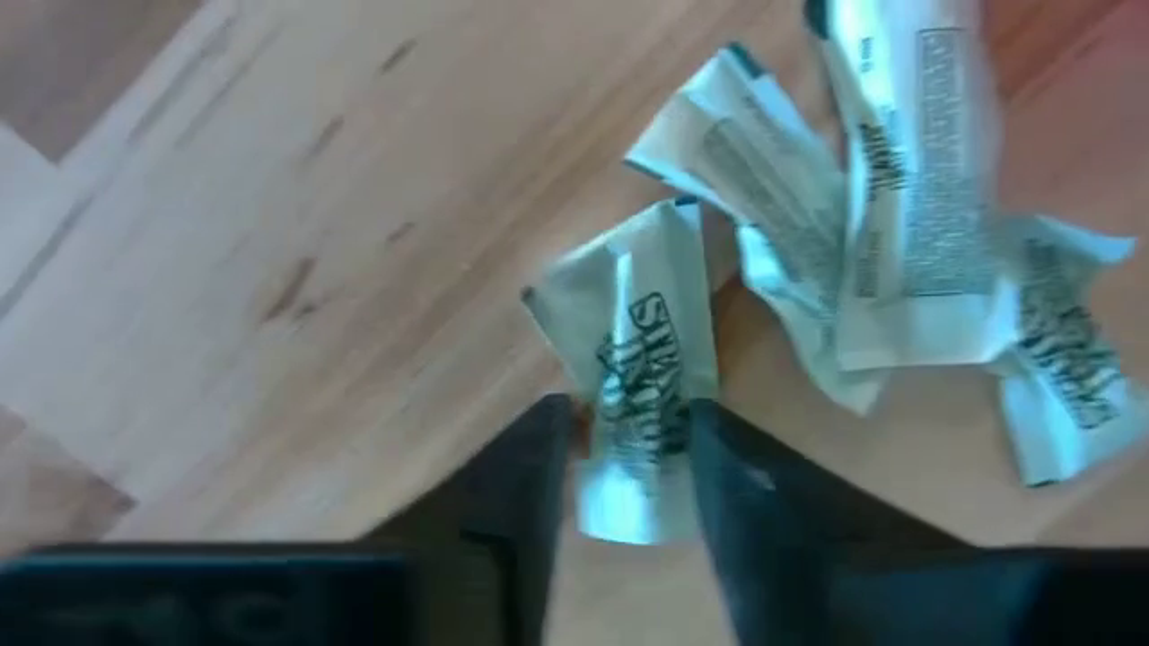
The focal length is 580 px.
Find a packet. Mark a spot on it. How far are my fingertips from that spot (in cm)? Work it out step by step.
Where the fingertips would meet: at (632, 430), depth ≈ 11.0 cm
Packet: at (616, 304), depth ≈ 8.6 cm
Forward = object depth - fingertip depth = 8.6 - 11.0 = -2.4 cm
Right of the fingertips ≈ -0.5 cm
Down from the fingertips ≈ -2.3 cm
Total distance = sqrt(forward^2 + right^2 + down^2) = sqrt((-2.4)^2 + (-0.5)^2 + (-2.3)^2) = 3.4 cm
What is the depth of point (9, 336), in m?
0.09
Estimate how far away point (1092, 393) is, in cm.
9.2
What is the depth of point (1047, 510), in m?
0.10
